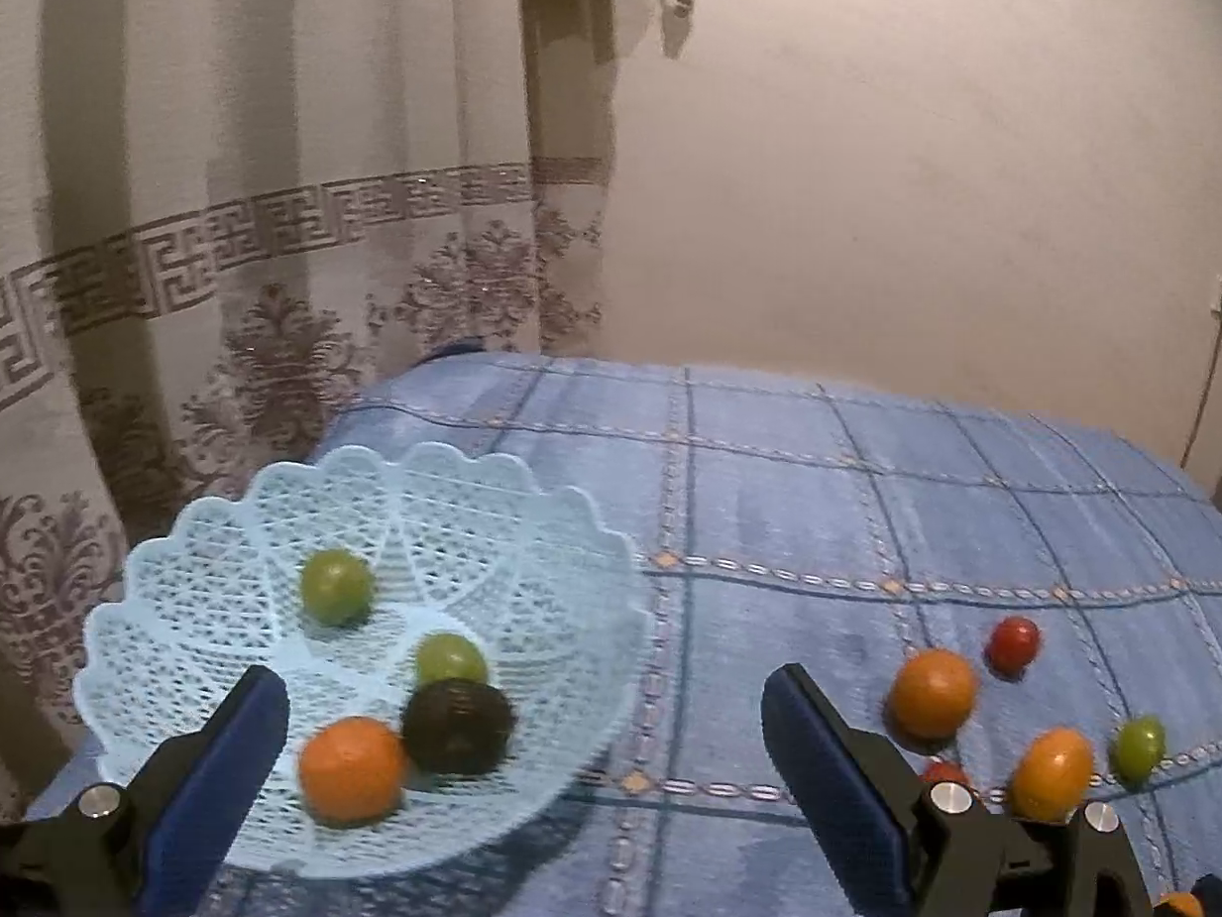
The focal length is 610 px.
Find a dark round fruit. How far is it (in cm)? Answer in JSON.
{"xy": [457, 724], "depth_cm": 19.1}
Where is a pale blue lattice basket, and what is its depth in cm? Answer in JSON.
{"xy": [479, 554], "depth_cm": 28.7}
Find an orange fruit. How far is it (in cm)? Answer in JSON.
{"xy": [353, 764], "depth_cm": 17.6}
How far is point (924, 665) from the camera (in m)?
0.204
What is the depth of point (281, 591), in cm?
27.8
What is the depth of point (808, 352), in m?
1.067
